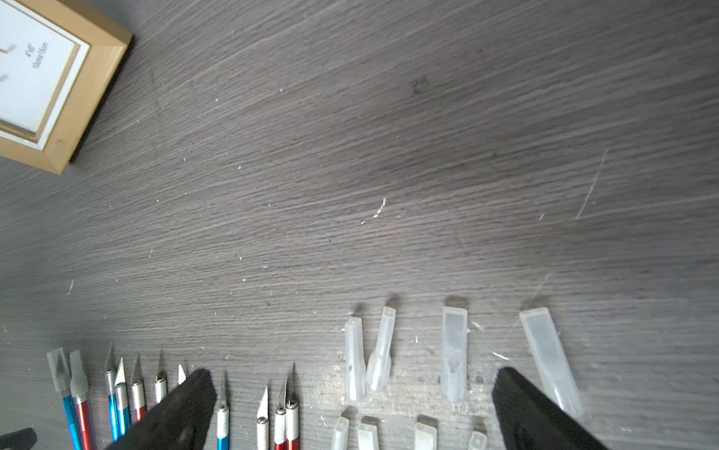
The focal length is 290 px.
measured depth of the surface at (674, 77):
11 cm
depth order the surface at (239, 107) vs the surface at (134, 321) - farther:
the surface at (134, 321)
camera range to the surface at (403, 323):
16 cm
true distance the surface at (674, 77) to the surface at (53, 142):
40 cm
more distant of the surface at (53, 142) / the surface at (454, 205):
the surface at (53, 142)
